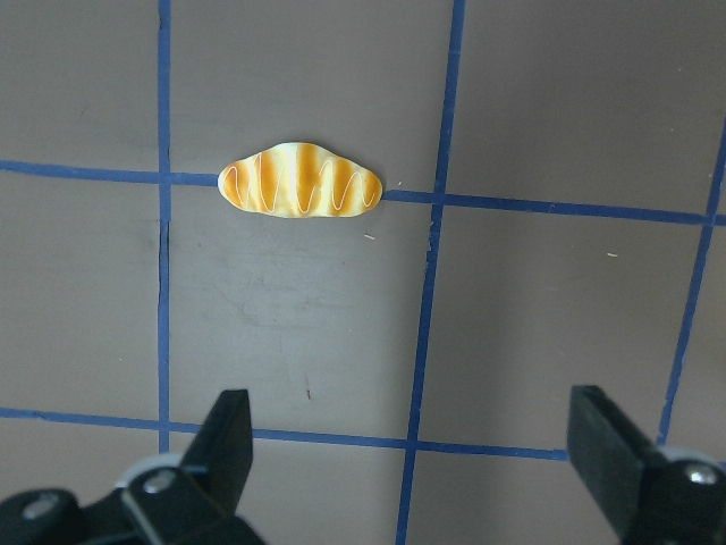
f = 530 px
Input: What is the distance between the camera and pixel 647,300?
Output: roughly 480 millimeters
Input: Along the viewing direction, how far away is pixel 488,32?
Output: roughly 432 millimeters
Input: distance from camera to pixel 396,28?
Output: roughly 432 millimeters
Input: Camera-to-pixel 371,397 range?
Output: roughly 504 millimeters
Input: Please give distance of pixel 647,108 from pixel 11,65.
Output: roughly 532 millimeters
